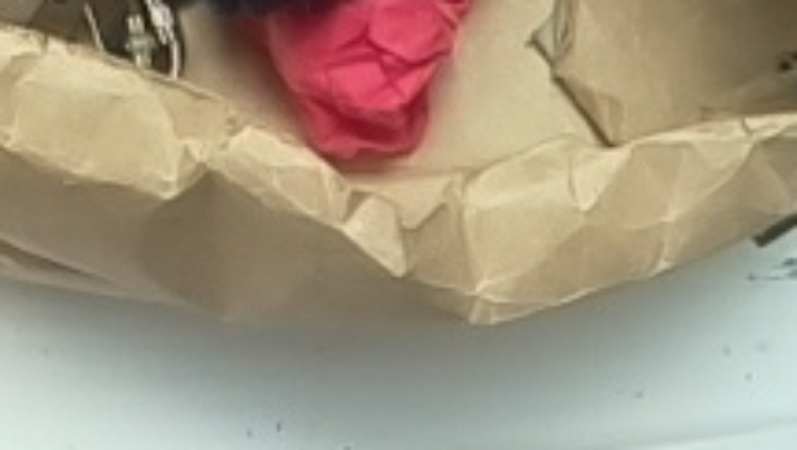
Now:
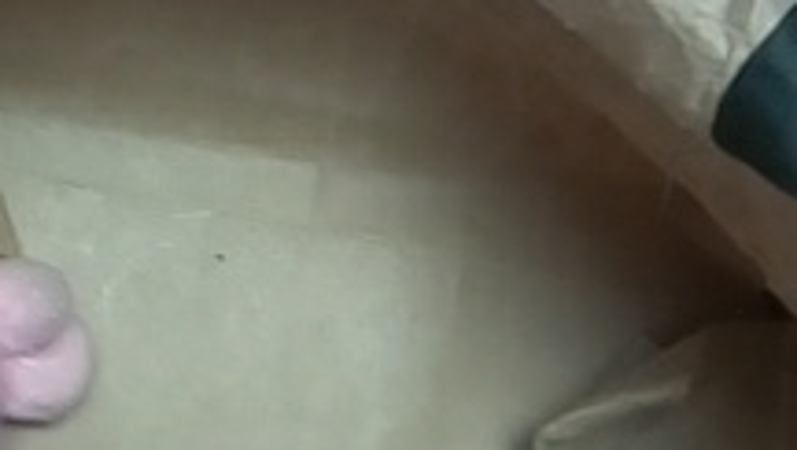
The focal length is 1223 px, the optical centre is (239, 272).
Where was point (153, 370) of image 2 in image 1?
out of view
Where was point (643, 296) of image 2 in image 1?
out of view
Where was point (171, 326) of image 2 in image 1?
out of view
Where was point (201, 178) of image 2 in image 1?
out of view
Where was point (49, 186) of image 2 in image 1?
out of view
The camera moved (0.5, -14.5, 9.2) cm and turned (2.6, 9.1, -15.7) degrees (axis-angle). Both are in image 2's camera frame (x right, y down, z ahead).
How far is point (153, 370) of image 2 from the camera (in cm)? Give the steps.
Match in image 1: out of view, so can't triangulate
Depth ~ 21.6 cm
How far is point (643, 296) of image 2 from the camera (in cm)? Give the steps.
Match in image 1: out of view, so can't triangulate
Depth ~ 22.9 cm
